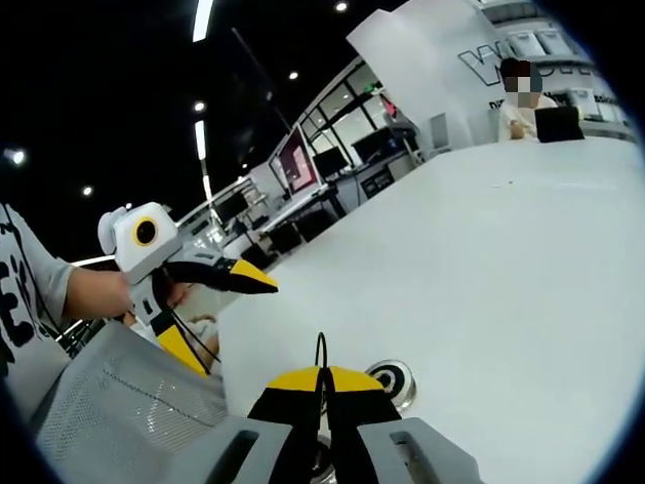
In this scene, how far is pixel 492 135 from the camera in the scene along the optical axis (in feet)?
4.955

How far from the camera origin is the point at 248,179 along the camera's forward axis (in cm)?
446.5

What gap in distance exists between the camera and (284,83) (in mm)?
2525

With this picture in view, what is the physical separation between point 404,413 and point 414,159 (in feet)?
8.091

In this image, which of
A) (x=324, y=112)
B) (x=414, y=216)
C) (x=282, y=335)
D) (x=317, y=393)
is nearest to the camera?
(x=317, y=393)

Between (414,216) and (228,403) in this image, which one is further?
(414,216)

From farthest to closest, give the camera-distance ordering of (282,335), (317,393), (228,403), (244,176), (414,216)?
(244,176), (414,216), (282,335), (228,403), (317,393)

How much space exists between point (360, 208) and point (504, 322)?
23.74 inches

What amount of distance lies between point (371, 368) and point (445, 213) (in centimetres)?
31.8

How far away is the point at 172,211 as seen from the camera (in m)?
3.769

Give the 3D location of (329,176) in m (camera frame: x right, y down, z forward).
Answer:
(0.083, -0.769, 2.480)

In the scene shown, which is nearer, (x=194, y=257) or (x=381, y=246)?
(x=194, y=257)

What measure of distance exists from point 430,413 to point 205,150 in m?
3.588

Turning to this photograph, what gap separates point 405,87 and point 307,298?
255.5 centimetres

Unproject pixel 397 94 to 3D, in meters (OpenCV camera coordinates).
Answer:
(0.837, -1.702, 1.961)

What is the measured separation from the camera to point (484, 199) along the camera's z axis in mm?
315

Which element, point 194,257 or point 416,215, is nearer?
point 194,257

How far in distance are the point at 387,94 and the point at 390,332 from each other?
2654mm

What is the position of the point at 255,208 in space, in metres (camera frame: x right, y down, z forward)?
(-1.275, -0.650, 4.005)

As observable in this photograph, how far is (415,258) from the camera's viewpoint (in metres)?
0.280

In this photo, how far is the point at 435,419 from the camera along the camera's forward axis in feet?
0.299

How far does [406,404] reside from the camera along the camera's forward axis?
111 mm

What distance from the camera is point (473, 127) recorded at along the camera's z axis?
1.605m
